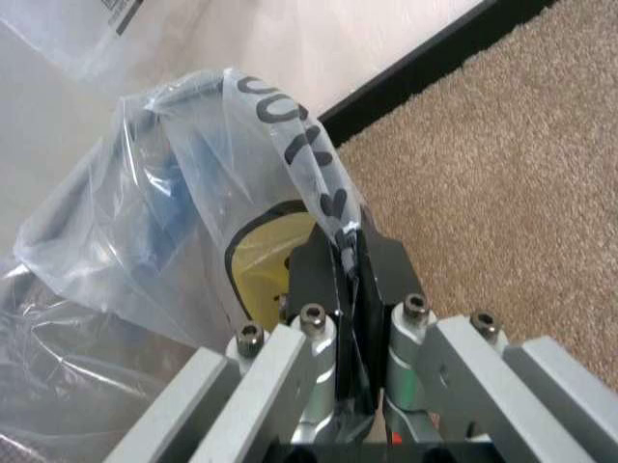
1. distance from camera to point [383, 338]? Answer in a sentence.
Along the camera's viewing axis, point [383, 338] is 9.7 cm out.
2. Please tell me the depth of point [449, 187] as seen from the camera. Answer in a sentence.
The depth of point [449, 187] is 36.9 cm.
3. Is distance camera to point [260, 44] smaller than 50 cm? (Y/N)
Y.
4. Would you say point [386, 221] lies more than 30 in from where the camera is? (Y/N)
N.
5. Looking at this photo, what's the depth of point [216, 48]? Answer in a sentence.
The distance between the lens and point [216, 48] is 33.8 cm.
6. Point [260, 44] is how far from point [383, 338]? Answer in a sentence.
The Euclidean distance from point [383, 338] to point [260, 44] measures 31.6 cm.
